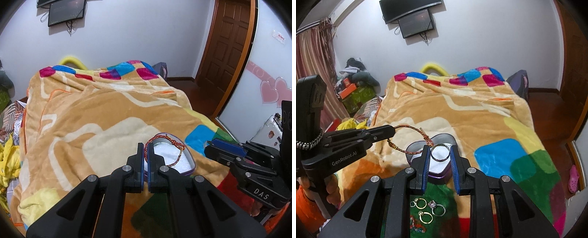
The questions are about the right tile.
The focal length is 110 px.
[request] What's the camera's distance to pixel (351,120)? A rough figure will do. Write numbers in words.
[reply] sixty-two centimetres
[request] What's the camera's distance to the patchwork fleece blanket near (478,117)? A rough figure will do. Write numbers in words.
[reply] twenty-eight centimetres
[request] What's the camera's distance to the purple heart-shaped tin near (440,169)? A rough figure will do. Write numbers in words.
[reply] sixteen centimetres
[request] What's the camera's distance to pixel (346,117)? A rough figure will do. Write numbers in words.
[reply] one hundred forty-two centimetres
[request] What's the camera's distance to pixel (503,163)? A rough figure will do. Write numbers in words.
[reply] seventeen centimetres
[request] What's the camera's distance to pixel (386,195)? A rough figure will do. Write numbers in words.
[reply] six centimetres
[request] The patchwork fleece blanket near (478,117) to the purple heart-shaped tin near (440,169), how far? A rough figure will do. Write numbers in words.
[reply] eighteen centimetres
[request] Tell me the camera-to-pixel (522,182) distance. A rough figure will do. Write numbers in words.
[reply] thirteen centimetres
